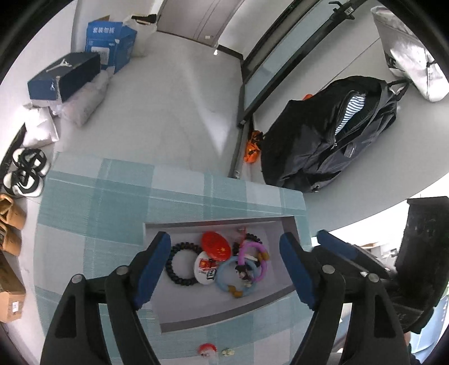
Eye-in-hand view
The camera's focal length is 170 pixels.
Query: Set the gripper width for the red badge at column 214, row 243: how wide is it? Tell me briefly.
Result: In reality, the red badge at column 214, row 243 is 4.3 cm wide.
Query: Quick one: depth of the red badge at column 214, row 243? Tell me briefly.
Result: The red badge at column 214, row 243 appears at a camera distance of 19.9 cm.
